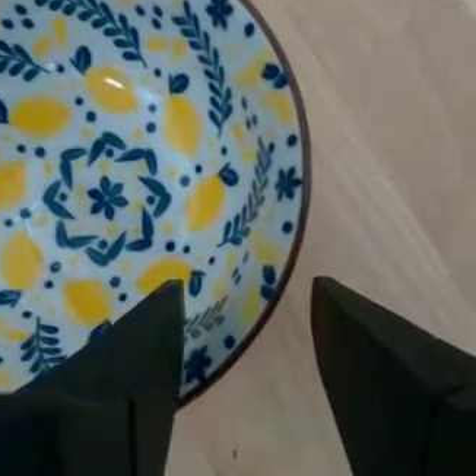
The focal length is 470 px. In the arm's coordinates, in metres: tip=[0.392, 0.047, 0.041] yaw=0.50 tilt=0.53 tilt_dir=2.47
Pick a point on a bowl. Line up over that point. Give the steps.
Bowl: pixel (60, 156)
Where the gripper would land: (260, 287)
Offset right in the picture ≈ -0.059 m
Offset up in the picture ≈ 0.042 m
Picture right, in the arm's axes = (cos(yaw), sin(yaw)) = (cos(0.50), sin(0.50)) = (0.878, 0.479)
Picture up, in the arm's axes = (-sin(yaw), cos(yaw)) = (-0.479, 0.878)
Move = offset right × picture right + offset up × picture up = -0.059 × (0.878, 0.479) + 0.042 × (-0.479, 0.878) = (-0.072, 0.009) m
New position = tip + move = (0.392, 0.047) + (-0.072, 0.009) = (0.320, 0.056) m
Length of the move = √((-0.072)² + 0.009²) = 0.073 m
Lined up to begin with (within 0.02 m)? 0.073 ≥ 0.02, so no
